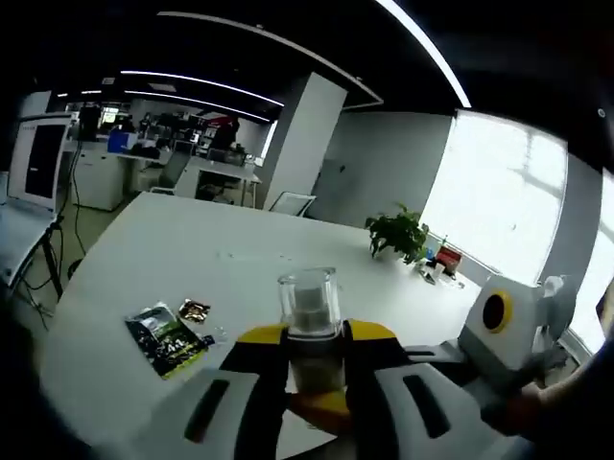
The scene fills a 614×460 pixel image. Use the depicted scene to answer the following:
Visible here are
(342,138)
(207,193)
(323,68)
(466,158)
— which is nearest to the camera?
(466,158)

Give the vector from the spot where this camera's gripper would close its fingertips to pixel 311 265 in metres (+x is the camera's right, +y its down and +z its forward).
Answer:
(0.004, 0.092, 0.658)

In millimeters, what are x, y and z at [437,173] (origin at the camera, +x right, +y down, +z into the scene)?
(1660, -725, 2199)

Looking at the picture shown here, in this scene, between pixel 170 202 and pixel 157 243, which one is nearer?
pixel 157 243

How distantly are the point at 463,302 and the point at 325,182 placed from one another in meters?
3.452

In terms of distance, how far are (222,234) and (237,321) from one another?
45.2cm

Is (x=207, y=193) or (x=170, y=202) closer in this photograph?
(x=170, y=202)

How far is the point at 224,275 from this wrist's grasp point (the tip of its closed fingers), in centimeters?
48.4

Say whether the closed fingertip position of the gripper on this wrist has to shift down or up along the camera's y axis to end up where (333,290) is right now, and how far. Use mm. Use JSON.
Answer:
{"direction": "up", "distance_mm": 21}

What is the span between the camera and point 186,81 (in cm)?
344.7

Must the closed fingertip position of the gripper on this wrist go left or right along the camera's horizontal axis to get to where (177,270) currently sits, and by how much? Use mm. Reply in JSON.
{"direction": "left", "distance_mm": 364}

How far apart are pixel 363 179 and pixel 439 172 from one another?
1321 millimetres

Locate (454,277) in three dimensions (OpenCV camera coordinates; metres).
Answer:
(1.139, 0.382, 1.281)

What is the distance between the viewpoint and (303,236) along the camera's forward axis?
1.077 meters

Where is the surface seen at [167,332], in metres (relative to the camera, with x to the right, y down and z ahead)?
(-0.277, 0.199, 0.280)

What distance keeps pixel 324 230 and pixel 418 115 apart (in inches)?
102.87

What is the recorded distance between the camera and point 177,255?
0.518 m

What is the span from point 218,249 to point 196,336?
0.381 meters

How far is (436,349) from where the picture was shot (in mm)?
118

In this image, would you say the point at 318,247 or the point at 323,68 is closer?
the point at 318,247

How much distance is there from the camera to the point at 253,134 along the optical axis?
223.99 inches

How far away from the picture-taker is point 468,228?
6.085 ft

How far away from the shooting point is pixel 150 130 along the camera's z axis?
361.2 centimetres

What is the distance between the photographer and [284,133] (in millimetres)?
2785

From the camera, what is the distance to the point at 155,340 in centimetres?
24.8

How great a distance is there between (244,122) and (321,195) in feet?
12.009

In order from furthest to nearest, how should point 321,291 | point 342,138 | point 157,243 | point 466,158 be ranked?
point 342,138 > point 466,158 > point 157,243 > point 321,291
